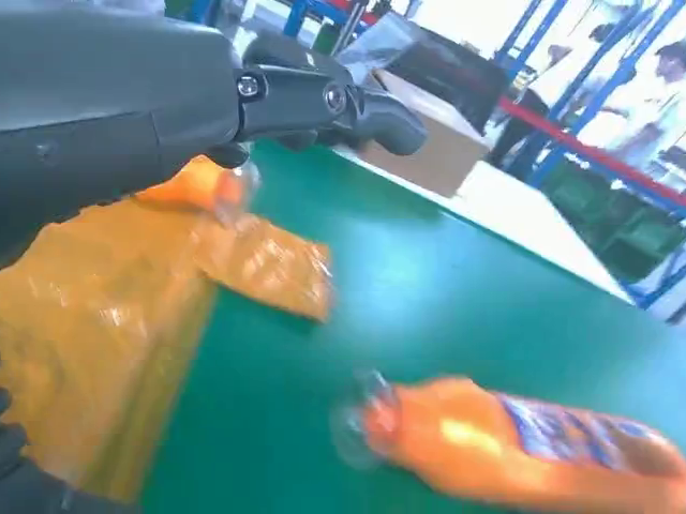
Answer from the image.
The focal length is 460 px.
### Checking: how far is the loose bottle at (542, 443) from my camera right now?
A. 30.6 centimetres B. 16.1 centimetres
A

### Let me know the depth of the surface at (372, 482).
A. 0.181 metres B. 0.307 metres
B

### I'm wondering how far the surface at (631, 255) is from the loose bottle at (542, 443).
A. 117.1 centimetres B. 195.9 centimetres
B

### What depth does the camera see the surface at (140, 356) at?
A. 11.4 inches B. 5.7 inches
A

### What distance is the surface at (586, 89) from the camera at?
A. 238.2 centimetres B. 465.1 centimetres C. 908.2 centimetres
A

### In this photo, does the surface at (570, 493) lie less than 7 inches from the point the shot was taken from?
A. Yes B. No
B

